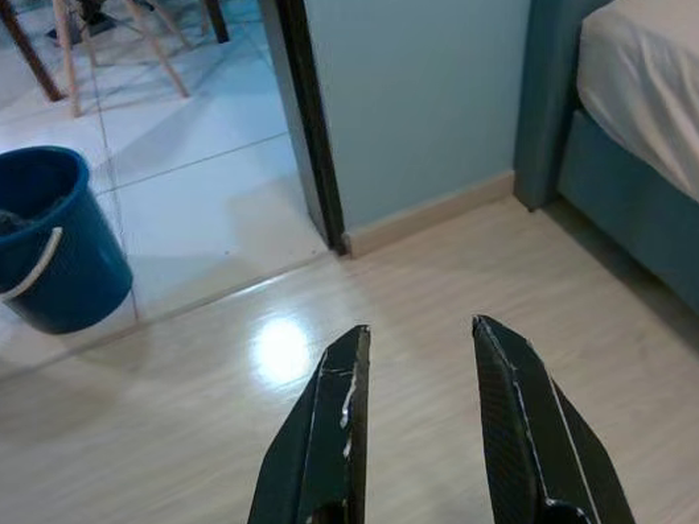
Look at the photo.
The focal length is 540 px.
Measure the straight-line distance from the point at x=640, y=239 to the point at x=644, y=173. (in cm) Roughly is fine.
Estimated: 12 cm.
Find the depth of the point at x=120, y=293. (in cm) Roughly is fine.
113 cm from the camera.
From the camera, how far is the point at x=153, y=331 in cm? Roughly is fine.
Depth: 107 cm.
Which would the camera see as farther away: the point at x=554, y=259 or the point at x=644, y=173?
The point at x=554, y=259 is the more distant one.
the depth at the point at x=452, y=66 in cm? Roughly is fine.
It's roughly 93 cm from the lens.
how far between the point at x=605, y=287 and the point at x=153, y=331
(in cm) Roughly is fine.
I'd say 86 cm.
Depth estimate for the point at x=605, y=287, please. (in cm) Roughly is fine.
That's 100 cm.
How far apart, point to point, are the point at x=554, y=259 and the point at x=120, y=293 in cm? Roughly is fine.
It comes to 88 cm.
